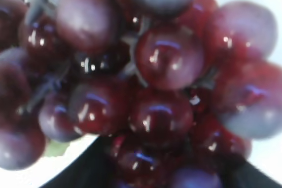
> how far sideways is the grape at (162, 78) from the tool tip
right 0.2 centimetres
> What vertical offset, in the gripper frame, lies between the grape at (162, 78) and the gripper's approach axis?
up 4.2 centimetres
